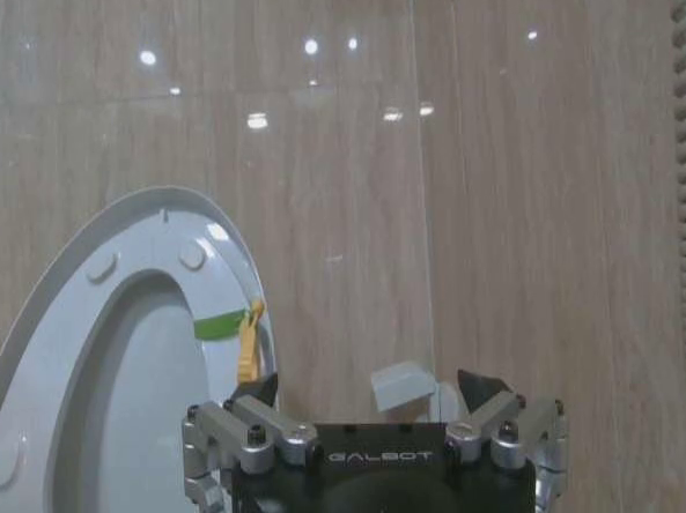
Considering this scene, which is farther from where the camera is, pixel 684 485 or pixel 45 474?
pixel 45 474

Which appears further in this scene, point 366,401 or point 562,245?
point 366,401

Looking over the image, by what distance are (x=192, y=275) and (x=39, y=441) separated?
235mm

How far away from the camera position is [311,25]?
2.922ft

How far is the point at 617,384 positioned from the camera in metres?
0.347

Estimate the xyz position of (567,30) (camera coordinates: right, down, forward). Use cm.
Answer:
(24.4, -18.5, 40.2)

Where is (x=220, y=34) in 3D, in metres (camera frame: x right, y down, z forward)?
(-0.283, -0.385, 0.875)

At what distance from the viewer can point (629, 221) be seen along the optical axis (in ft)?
1.065

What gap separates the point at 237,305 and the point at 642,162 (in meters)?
0.465

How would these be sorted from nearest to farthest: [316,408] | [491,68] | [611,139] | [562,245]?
[611,139] → [562,245] → [491,68] → [316,408]

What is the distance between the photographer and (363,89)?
0.887 metres

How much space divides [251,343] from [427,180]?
535mm

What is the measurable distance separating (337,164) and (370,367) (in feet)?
1.157

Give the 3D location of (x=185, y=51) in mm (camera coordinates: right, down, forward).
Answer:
(-360, -351, 868)

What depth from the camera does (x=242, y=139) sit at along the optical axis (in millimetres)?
861

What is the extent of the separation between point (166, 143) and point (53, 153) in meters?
0.239

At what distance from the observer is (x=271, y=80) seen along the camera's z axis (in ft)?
2.881

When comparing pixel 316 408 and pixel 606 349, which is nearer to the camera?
pixel 606 349

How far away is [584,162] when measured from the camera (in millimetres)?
382

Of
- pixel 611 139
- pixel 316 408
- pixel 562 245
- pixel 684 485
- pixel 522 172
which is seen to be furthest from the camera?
pixel 316 408

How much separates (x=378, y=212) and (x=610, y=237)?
1.765ft

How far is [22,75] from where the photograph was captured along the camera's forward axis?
843 mm

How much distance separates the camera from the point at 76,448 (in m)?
0.490
